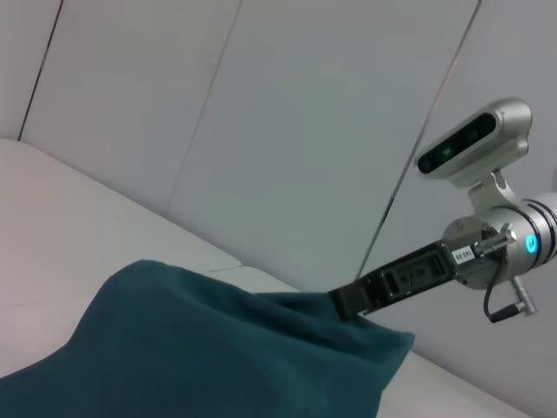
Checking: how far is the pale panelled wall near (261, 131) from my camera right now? 36.3in
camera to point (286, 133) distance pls 35.5in
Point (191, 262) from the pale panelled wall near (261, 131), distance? 10.5in
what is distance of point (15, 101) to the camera 43.2in
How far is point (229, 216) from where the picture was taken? 37.4in
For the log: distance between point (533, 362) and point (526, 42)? 18.0in
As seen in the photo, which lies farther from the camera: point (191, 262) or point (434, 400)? point (191, 262)
